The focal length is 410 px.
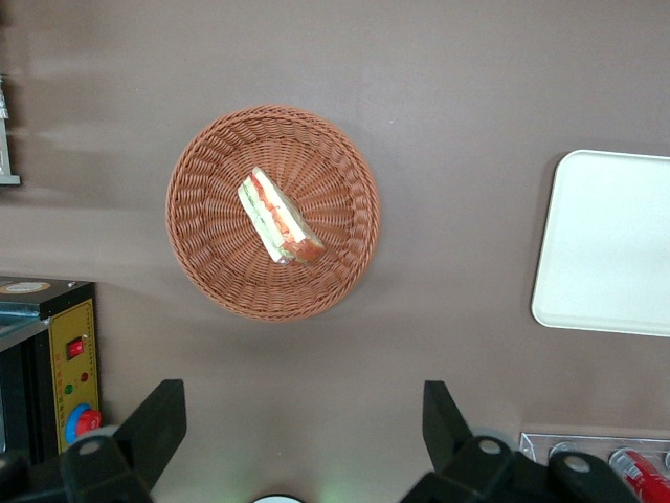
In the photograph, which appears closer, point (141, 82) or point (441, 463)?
point (441, 463)

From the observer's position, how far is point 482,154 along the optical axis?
0.581m

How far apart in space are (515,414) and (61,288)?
71.8 centimetres

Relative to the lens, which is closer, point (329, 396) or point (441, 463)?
point (441, 463)

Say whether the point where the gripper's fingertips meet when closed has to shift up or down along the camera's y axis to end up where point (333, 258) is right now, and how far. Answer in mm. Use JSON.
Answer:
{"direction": "up", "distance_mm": 50}

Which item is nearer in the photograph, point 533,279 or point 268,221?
point 268,221

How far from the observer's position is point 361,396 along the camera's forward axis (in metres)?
0.656

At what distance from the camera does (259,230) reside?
0.514 metres

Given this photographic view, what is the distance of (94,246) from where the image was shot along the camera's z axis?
0.617 metres

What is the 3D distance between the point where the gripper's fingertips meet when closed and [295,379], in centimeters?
51.3

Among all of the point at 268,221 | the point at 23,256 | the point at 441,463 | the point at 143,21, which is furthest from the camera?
the point at 23,256

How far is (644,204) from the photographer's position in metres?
0.587

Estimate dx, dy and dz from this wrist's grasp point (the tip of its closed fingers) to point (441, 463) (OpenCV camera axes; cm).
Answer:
(4.3, 1.0, -4.2)

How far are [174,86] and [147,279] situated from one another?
28.7cm

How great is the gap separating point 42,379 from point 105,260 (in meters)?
0.185

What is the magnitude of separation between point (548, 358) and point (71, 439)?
2.362 feet

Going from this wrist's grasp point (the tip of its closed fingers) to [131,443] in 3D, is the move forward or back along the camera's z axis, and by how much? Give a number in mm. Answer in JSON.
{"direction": "back", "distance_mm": 52}

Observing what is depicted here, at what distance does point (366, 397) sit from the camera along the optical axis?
0.656m

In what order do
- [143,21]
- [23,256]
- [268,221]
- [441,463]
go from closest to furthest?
[441,463] < [268,221] < [143,21] < [23,256]

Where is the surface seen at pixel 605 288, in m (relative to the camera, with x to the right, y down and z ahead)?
(0.405, 0.048, 0.611)

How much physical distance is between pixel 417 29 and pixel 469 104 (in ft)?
0.405

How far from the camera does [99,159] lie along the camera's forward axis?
0.592 meters

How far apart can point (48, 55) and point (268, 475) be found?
72.3 cm

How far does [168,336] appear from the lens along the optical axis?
0.642 m

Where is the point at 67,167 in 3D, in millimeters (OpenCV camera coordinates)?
(-399, -132, 595)

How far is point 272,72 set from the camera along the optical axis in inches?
22.22

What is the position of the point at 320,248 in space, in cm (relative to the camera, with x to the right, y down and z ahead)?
(-2.2, -1.0, 52.9)
